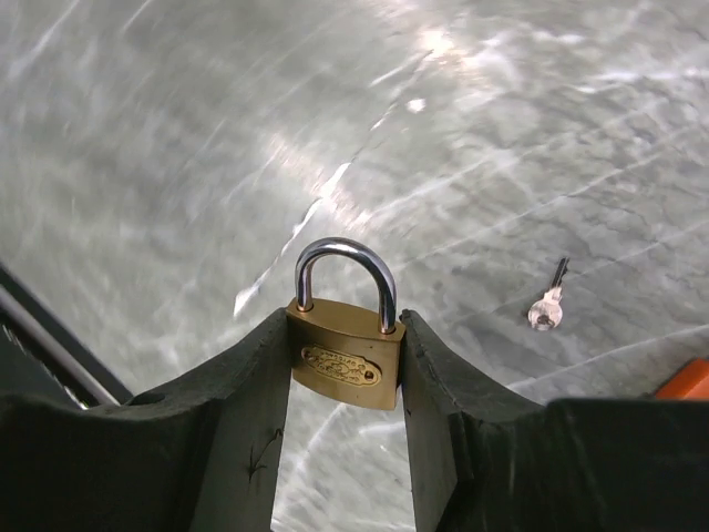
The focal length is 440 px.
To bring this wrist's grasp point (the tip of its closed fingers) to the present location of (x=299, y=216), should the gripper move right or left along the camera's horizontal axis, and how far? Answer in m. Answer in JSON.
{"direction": "left", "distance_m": 0.027}

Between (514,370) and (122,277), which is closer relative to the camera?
(514,370)

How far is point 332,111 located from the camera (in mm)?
206

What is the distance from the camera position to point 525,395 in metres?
0.210

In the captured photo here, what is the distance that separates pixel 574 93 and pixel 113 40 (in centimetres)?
23.3

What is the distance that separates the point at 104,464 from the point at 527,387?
0.200 m

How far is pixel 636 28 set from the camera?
0.164 meters

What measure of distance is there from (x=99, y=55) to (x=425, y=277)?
8.44 inches

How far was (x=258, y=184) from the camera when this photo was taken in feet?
0.743

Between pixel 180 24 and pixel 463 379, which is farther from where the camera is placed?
pixel 180 24

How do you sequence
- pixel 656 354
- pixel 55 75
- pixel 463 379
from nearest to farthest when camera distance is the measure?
pixel 463 379
pixel 656 354
pixel 55 75

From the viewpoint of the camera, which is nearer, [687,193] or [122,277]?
[687,193]

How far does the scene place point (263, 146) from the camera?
0.723 ft

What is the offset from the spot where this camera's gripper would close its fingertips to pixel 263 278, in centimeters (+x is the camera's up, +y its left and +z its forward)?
(1.0, 4.9, 8.9)

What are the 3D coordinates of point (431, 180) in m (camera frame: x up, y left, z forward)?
(0.038, -0.032, 0.200)

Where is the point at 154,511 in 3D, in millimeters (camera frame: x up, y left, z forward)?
(-32, 27, 55)

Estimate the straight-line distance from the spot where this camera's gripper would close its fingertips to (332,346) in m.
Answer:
0.022

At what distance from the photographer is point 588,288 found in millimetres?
191

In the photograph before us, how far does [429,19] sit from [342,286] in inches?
5.08

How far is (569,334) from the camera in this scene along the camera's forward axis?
198 mm

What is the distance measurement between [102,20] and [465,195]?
0.214 meters

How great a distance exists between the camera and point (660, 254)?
17.9cm

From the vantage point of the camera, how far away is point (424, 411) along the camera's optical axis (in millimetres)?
74

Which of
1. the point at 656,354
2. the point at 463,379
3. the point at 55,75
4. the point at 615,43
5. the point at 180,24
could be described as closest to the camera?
the point at 463,379

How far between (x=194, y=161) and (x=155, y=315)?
100 millimetres

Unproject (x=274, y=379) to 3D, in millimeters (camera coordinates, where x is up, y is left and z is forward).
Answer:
(-28, 22, 107)

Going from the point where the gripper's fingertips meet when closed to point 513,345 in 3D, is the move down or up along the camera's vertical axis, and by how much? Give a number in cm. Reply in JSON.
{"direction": "down", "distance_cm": 2.0}
